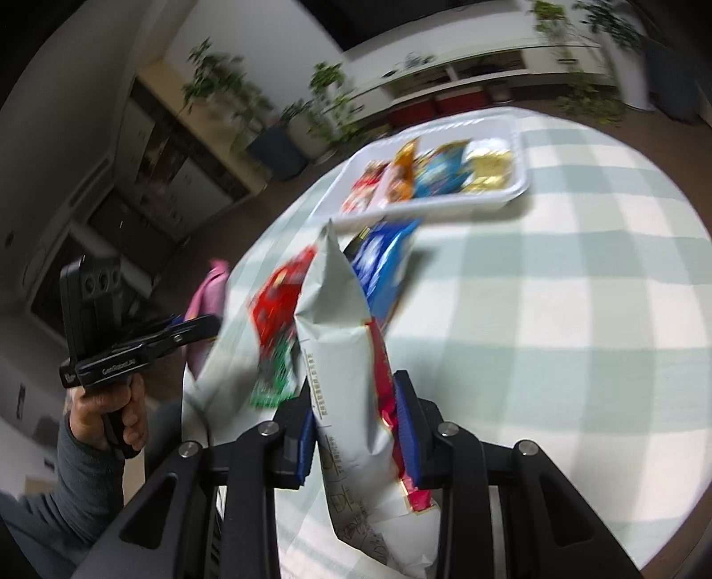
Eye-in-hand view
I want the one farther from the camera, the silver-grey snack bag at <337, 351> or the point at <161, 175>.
The point at <161, 175>

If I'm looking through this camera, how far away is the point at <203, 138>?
About 208.7 cm

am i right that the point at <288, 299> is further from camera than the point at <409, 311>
Yes

